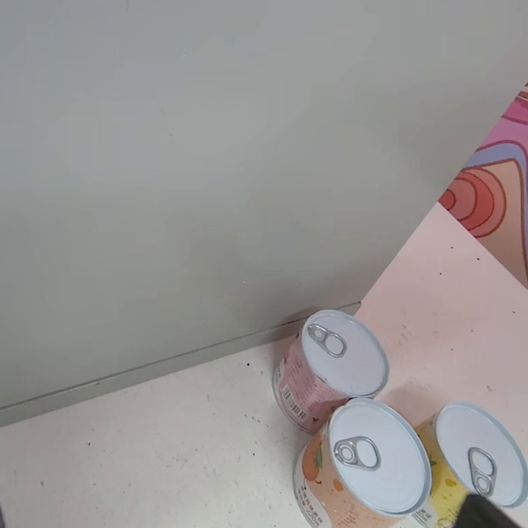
> How much does the pink can at x=330, y=368 measure along its longest side? Report lengths in centimetres. Return JSON.
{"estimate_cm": 9.3}
> What's the actual width across the peach-orange can at x=362, y=480? Report lengths in centimetres. Return JSON.
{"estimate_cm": 9.5}
> closer to camera: the pink can at x=330, y=368 or the peach-orange can at x=362, y=480? Return JSON.
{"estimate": "peach-orange can"}
> I want to know how far the yellow can at x=477, y=460 is from the camera. Report lengths in centimetres. Return JSON.
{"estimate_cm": 33.4}
